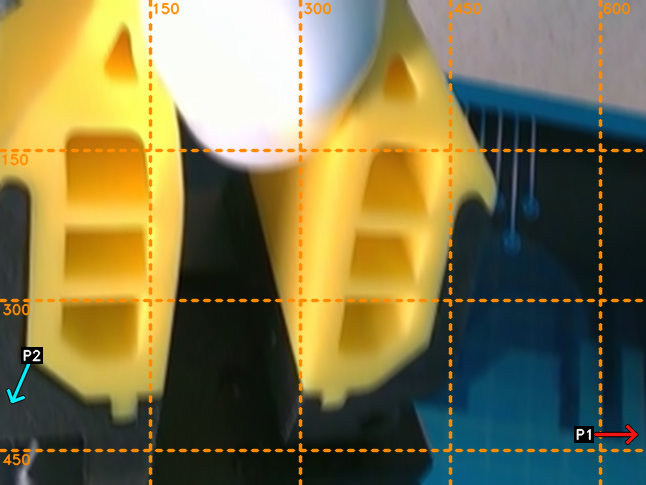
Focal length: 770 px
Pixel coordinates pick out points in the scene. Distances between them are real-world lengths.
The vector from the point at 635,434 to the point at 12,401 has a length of 748 mm.
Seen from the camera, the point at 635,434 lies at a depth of 757 mm.
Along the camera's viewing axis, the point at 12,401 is 106 mm out.
